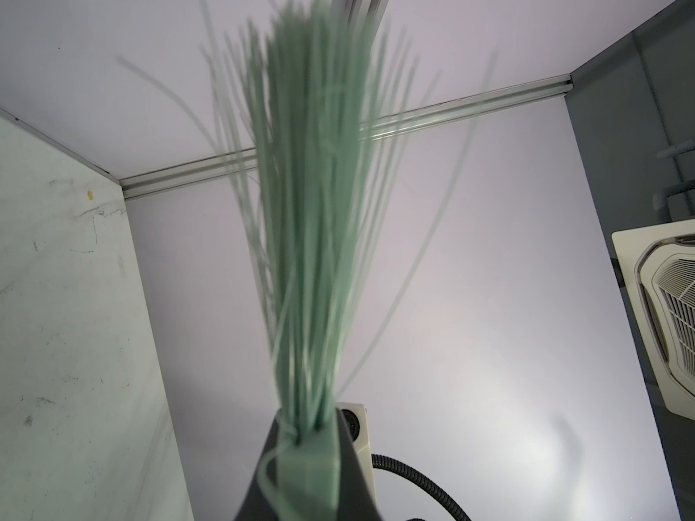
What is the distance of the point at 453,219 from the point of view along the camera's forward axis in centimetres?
66.7

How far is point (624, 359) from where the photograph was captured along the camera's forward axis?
73.1 cm

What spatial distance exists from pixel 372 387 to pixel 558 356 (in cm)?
40.6

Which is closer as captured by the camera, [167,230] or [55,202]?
[55,202]

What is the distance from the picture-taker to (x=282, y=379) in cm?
7.0

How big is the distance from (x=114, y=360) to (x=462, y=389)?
0.629 meters

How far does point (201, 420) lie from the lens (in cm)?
55.1

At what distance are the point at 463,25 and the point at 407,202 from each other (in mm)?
291

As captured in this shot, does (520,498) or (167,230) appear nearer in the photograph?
(167,230)

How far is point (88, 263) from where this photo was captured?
13.52 inches

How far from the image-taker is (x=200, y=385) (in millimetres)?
554

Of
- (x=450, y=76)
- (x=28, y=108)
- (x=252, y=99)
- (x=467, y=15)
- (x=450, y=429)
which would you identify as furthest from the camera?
(x=450, y=429)

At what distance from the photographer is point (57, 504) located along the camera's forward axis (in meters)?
0.233

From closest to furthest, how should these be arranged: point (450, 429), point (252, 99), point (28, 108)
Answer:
point (252, 99) < point (28, 108) < point (450, 429)

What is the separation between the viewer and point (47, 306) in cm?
26.6

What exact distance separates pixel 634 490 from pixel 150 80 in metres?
1.130

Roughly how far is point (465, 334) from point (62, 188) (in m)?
0.717

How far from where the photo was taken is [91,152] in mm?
410

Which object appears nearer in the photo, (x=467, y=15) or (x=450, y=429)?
(x=467, y=15)

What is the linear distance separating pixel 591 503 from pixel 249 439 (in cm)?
72.7

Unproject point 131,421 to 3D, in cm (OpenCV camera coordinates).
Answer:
(-28.3, 19.7, 36.1)

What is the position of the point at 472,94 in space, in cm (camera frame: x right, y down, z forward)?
(25.4, -32.2, 65.4)

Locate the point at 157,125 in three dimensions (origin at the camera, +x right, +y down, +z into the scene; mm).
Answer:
(-278, -184, 403)
